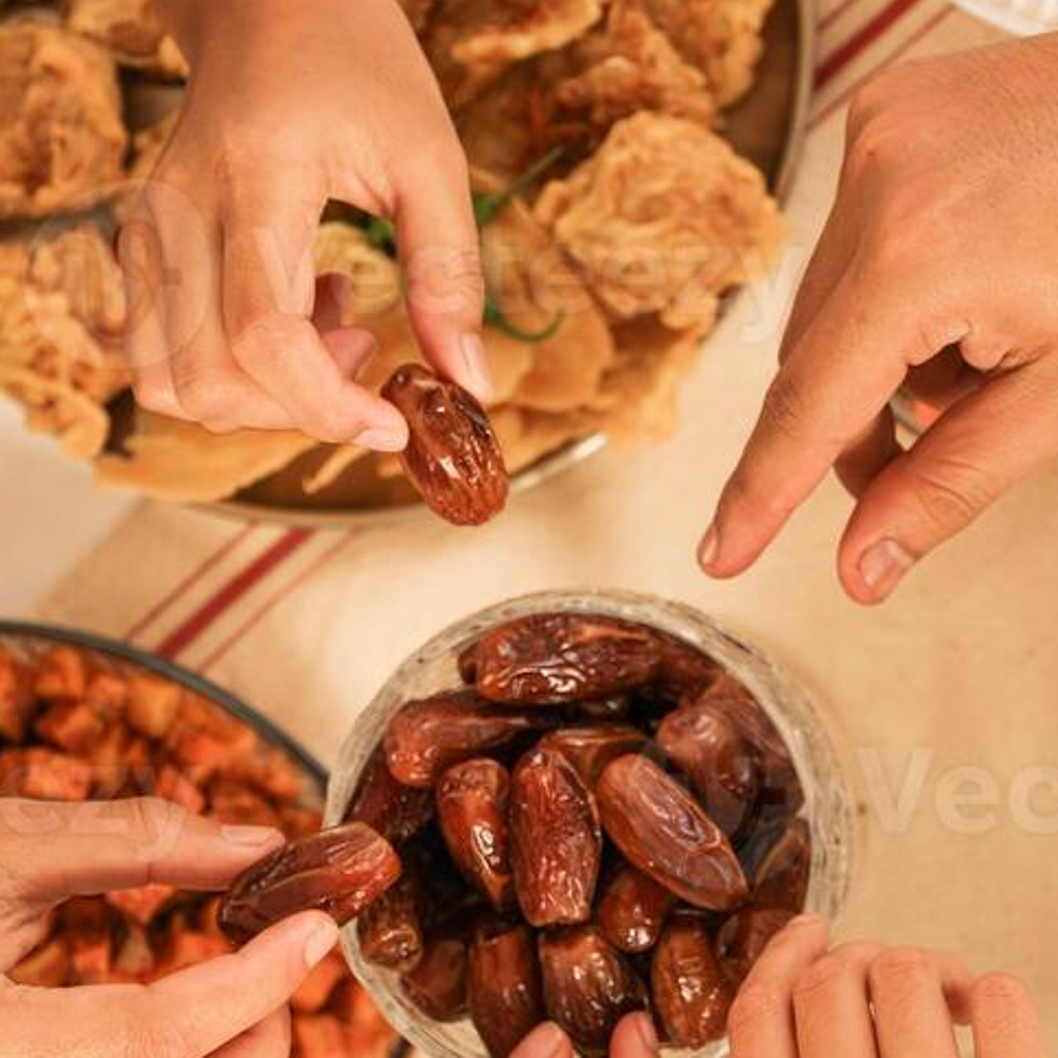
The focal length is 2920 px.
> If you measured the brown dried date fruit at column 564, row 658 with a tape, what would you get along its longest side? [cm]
4.2 cm
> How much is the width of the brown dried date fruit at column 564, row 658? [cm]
1.9 cm
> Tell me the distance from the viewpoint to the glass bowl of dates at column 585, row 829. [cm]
63.4 cm
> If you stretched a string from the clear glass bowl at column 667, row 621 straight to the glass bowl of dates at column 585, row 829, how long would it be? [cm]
6.0 cm
